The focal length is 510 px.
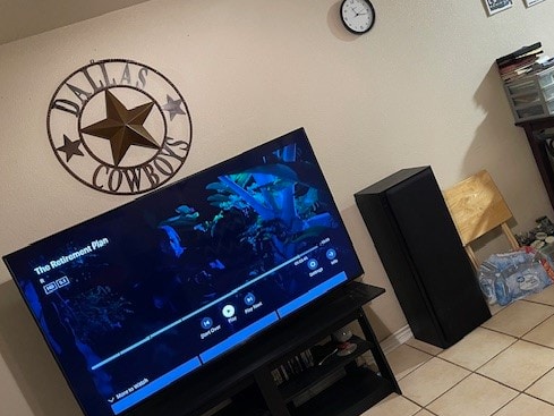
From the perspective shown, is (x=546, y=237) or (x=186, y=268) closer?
(x=186, y=268)

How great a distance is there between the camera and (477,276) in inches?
125

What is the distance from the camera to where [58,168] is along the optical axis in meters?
2.56

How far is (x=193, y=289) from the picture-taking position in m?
2.46

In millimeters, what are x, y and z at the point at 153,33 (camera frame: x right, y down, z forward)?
(-643, -913, 2696)

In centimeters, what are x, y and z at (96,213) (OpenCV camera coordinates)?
(-90, 3, 263)

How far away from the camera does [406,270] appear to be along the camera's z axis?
9.27 feet

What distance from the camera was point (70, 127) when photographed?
2.57 meters

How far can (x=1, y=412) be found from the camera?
2503 mm

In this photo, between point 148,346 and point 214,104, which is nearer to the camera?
point 148,346

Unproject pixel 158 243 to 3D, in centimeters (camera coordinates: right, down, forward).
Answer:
(-55, 16, 240)

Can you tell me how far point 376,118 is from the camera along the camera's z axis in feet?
10.3

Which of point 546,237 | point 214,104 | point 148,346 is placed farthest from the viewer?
point 546,237

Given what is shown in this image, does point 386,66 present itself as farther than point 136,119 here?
Yes

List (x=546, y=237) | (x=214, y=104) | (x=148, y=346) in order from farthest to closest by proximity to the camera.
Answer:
(x=546, y=237)
(x=214, y=104)
(x=148, y=346)

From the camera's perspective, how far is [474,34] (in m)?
3.39

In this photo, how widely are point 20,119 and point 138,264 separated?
0.91 meters

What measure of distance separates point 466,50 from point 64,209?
8.81ft

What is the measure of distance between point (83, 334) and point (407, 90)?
7.65 feet

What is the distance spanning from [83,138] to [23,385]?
1219 millimetres

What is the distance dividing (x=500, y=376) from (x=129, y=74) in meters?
2.38

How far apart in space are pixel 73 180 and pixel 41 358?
0.87 meters

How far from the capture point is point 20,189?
2.52 metres
